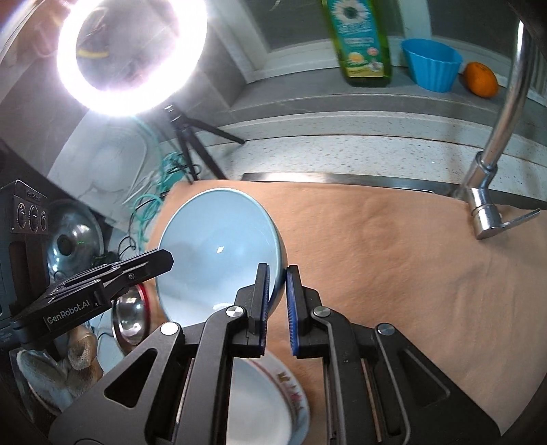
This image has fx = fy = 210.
- The spot at pixel (378,106) farther than the tan cloth located at (393,257) by? Answer in a sentence.
- The spot at pixel (378,106) is more remote from the camera than the tan cloth located at (393,257) by 2.9 in.
- How far does the camera sit from the light blue bowl located at (219,250)? Answer in a sentence.
- The camera's distance to the light blue bowl located at (219,250) comes out to 6.4 in.
- Estimate the true distance between the light blue bowl located at (219,250) and the tan cloth located at (393,257). Answer in a sentence.
- The direct distance between the light blue bowl located at (219,250) and the tan cloth located at (393,257) works out to 7.5 in.
- Tell me the distance between the spot at pixel (348,58) and the spot at pixel (224,226). Answer in a sentence.
- Going straight from the spot at pixel (348,58) to the spot at pixel (224,226) covers 12.1 in.
- What depth does the camera see the spot at pixel (348,58) at? Answer in a sentence.
- The camera sees the spot at pixel (348,58) at a depth of 9.6 in.
- Estimate how far from the lens the spot at pixel (237,143) is. Answer in a sentence.
- Looking through the camera, the spot at pixel (237,143) is about 18.9 in away.
- Depth to the spot at pixel (265,267), please. Answer in a sentence.
- The spot at pixel (265,267) appears at a camera distance of 4.5 in.
- What depth does the camera see the spot at pixel (429,282) at? Answer in a sentence.
- In camera coordinates, the spot at pixel (429,282) has a depth of 7.2 in.
